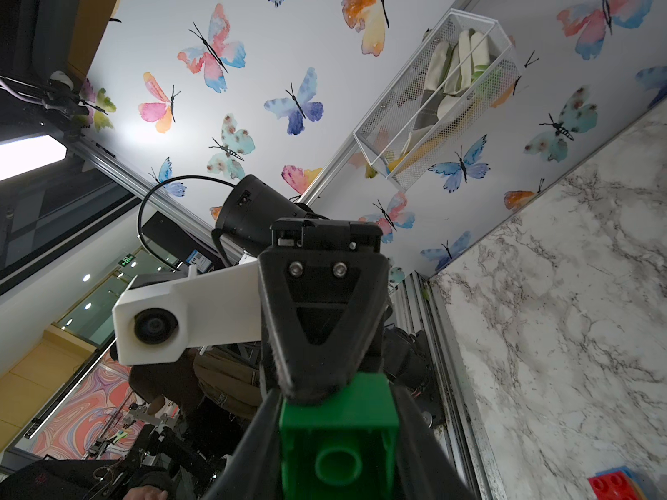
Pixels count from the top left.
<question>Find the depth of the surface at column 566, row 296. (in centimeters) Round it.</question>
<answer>47 cm</answer>
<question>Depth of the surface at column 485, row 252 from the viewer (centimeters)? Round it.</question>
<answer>66 cm</answer>
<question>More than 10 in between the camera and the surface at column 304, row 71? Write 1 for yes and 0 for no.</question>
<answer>1</answer>
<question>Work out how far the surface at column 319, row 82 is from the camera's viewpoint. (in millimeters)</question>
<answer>615 mm</answer>
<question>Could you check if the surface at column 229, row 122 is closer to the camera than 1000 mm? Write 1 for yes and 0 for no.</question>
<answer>1</answer>
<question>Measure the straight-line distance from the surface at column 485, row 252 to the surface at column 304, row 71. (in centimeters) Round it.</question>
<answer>56 cm</answer>
